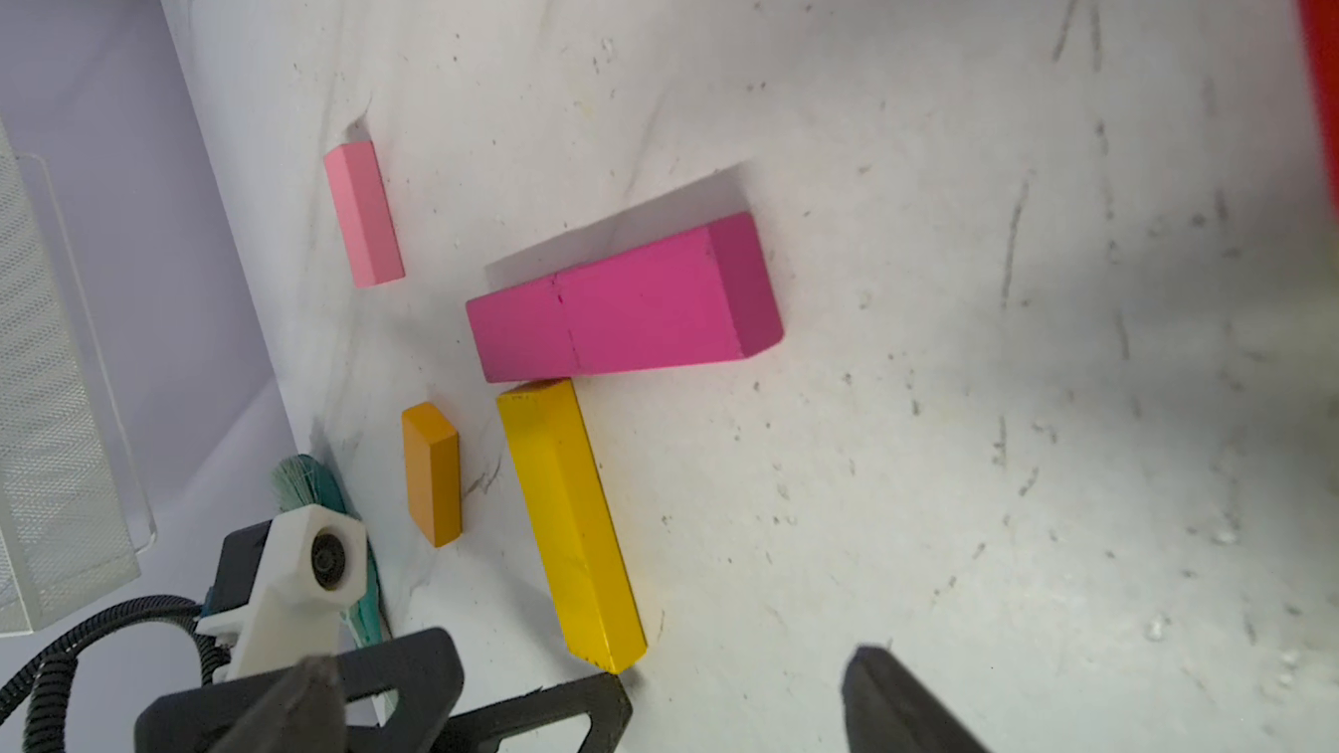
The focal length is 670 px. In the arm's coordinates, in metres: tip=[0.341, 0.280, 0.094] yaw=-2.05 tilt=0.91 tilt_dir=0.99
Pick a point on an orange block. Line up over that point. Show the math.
Orange block: at (432, 471)
Going straight down, the gripper lands at: (893, 473)
Gap right in the image ≈ -0.202 m
Gap up in the image ≈ -0.105 m
Image right, in the arm's axes = (cos(yaw), sin(yaw)) = (cos(-2.05), sin(-2.05)) = (-0.461, -0.887)
Image up, in the arm's axes = (-sin(yaw), cos(yaw)) = (0.887, -0.461)
Move = gap right × image right + gap up × image up = -0.202 × (-0.461, -0.887) + (-0.105) × (0.887, -0.461) = (0.000, 0.228) m
Target = tip + move = (0.341, 0.280) + (0.000, 0.228) = (0.341, 0.508) m
Length of the move = √(0.000² + 0.228²) = 0.228 m
Lined up before moving (within 0.02 m)? 0.228 ≥ 0.02, so no
